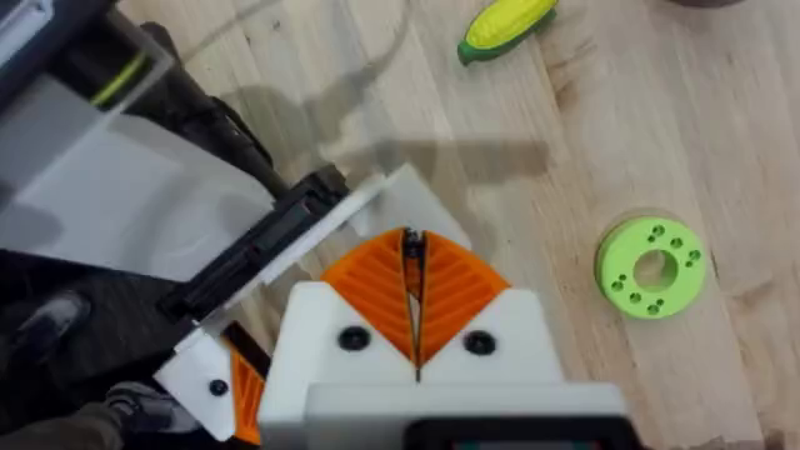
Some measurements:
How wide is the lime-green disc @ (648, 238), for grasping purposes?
I'd estimate 9.0cm.
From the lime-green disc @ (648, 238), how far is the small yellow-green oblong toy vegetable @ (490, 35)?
Somewhere around 21.2cm.
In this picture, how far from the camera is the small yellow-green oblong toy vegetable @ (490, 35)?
I'd estimate 35.0cm.
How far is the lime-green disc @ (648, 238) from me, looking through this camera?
I'd say 38.4cm.
